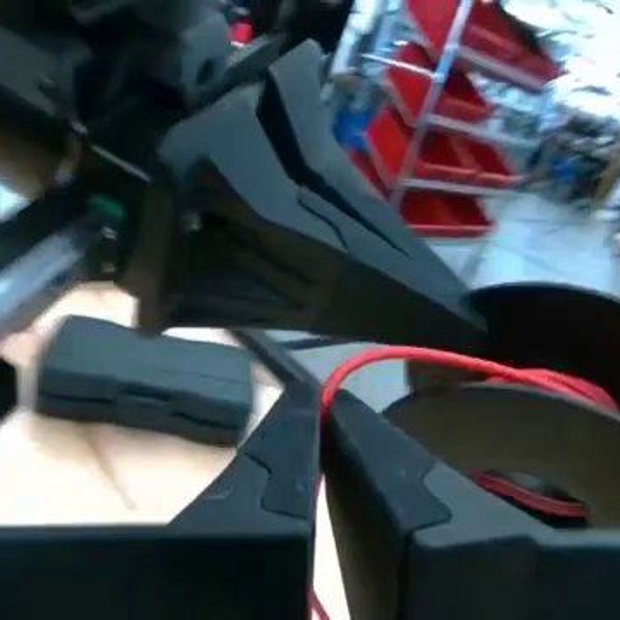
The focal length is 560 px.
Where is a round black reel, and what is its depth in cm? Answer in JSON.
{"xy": [493, 427], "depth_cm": 10.9}
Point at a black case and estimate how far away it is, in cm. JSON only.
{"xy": [164, 384], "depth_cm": 38.7}
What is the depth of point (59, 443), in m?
0.365
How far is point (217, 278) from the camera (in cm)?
13.8
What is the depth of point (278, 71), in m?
0.133
